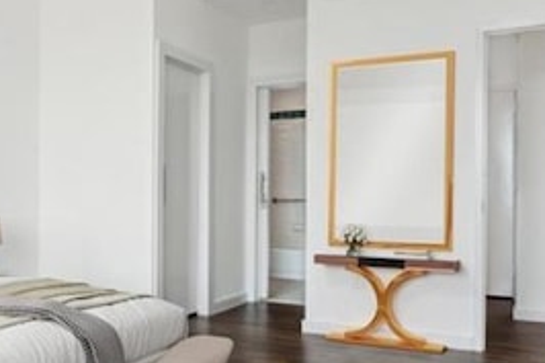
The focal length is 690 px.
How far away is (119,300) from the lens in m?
3.29

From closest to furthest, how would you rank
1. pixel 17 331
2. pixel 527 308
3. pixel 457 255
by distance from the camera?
pixel 17 331 → pixel 457 255 → pixel 527 308

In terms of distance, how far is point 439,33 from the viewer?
519 centimetres

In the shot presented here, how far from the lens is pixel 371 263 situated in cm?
506

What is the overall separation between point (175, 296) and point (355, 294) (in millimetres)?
1520

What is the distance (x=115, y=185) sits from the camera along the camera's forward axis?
17.6 feet

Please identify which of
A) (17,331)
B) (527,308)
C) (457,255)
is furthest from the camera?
(527,308)

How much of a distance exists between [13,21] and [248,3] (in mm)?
2057

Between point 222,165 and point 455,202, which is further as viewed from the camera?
point 222,165

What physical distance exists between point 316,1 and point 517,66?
217 centimetres

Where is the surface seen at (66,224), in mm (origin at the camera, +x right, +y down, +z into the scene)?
(-1714, 357, 5522)

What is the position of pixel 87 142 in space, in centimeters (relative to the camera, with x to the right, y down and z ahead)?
(-152, -32, 548)

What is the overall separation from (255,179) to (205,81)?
119 cm

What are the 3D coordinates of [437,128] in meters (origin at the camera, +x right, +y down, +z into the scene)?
(1.12, -0.37, 5.16)

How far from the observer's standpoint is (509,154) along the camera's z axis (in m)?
6.84

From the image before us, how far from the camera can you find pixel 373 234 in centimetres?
528

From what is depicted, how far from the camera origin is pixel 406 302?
205 inches

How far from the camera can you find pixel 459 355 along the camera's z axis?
4.80m

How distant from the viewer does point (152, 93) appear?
5.24 metres

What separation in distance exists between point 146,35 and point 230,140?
1552mm

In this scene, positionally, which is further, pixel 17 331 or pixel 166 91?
pixel 166 91

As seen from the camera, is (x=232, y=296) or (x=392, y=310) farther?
(x=232, y=296)

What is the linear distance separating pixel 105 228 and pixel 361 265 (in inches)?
78.1
